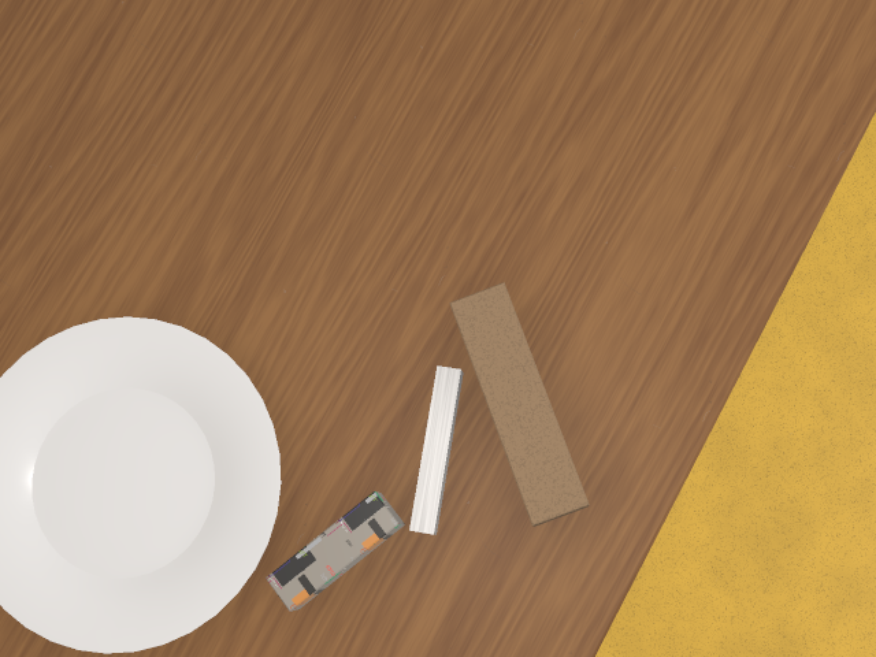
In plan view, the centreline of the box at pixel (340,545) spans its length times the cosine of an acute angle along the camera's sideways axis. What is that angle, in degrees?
38
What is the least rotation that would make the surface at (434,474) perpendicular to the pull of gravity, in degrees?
1
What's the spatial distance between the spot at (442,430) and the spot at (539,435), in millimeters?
72
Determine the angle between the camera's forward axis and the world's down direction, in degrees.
12
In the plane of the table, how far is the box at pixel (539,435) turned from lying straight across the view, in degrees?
70
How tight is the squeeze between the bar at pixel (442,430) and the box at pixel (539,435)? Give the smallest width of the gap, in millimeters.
9
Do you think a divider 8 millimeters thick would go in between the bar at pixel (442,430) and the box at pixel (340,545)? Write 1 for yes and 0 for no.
0
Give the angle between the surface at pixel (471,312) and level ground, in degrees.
0
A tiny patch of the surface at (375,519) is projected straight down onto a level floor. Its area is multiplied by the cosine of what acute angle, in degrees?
0
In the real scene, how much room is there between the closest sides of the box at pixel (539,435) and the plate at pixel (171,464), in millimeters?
139
